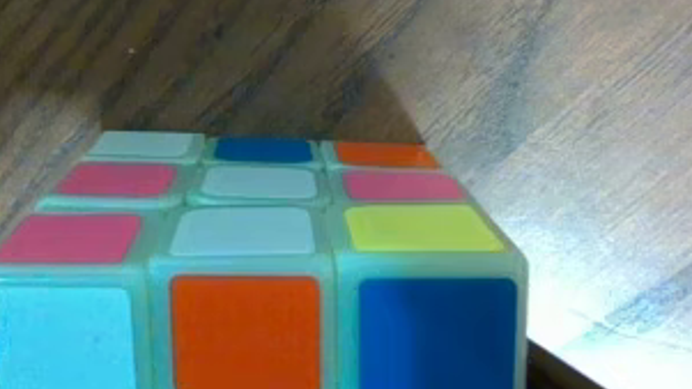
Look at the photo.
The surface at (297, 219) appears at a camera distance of 85 mm.
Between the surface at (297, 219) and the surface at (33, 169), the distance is 64 mm.
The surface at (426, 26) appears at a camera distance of 124 mm.
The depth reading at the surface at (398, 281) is 75 mm.
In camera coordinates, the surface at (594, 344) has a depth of 143 mm.
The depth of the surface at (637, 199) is 136 mm.
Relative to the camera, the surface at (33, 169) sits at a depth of 125 mm.
